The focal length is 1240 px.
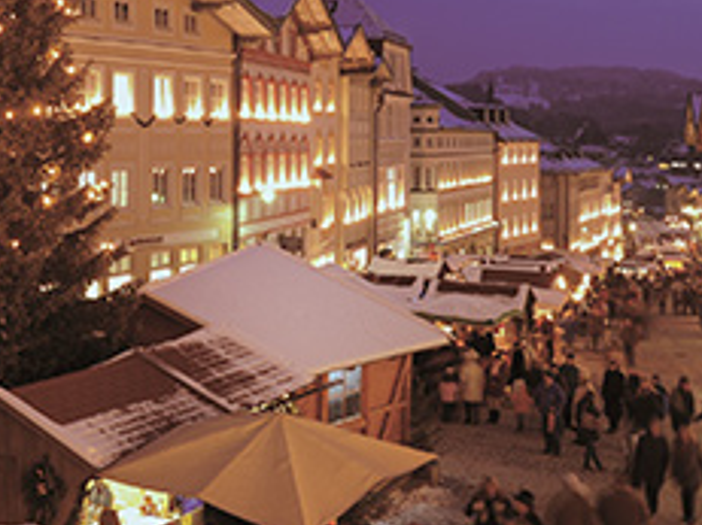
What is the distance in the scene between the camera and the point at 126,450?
531 inches

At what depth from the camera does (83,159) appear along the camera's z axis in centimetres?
1803

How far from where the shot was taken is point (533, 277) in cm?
3245

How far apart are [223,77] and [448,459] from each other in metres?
20.1

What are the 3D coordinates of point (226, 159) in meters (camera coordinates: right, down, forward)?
(-3.97, -3.29, 39.23)

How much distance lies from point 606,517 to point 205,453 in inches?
200

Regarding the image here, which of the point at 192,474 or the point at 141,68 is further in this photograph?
the point at 141,68

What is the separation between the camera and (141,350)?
16317mm

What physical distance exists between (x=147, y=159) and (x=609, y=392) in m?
16.4

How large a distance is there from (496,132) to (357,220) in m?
30.3

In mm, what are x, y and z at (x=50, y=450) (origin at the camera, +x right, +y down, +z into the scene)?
(-3232, 2029, 13218)

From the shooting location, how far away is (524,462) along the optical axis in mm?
21791

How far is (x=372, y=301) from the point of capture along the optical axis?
2040cm

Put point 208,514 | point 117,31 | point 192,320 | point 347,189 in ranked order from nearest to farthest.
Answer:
point 208,514, point 192,320, point 117,31, point 347,189

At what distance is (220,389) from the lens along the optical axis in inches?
640

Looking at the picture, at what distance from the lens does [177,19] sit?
1419 inches

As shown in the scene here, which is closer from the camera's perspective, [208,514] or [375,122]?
[208,514]

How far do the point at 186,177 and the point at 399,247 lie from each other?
2540cm

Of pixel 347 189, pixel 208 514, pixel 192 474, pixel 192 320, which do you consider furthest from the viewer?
pixel 347 189

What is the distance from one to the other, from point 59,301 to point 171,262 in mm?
19108

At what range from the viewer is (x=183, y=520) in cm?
1584

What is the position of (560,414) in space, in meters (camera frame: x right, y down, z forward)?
(3.51, 2.55, 22.46)

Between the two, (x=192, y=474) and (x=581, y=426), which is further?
(x=581, y=426)
